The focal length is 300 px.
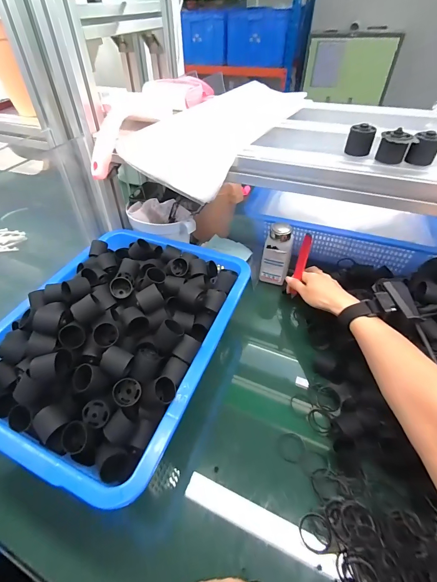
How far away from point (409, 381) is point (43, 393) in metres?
0.416

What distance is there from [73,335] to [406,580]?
1.472 ft

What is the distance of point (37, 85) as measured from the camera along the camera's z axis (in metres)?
0.438

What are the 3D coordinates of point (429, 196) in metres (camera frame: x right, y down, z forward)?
(0.250, -0.117, 0.370)

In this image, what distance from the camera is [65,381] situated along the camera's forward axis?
13.74 inches

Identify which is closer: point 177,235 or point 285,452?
point 285,452

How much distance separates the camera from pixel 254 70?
2.336m

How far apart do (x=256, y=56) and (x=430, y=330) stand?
2.605 meters

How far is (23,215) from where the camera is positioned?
124.6 centimetres

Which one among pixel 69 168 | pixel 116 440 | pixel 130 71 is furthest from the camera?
pixel 130 71

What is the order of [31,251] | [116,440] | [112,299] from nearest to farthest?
[116,440], [112,299], [31,251]

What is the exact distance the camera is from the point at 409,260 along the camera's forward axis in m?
0.590

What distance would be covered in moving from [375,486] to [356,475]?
0.023 metres

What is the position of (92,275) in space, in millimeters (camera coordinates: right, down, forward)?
(-199, -27, 452)

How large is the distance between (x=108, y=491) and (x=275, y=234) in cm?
47.3

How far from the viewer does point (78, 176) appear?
55.7 centimetres

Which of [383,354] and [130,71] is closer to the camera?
[383,354]

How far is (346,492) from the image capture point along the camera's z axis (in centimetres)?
39.3

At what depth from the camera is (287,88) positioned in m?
2.276

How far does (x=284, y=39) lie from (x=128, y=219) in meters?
2.317

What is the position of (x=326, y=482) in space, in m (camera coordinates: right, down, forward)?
(0.133, 0.239, 0.404)

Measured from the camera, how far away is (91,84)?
0.432m

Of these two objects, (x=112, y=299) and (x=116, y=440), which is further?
(x=112, y=299)
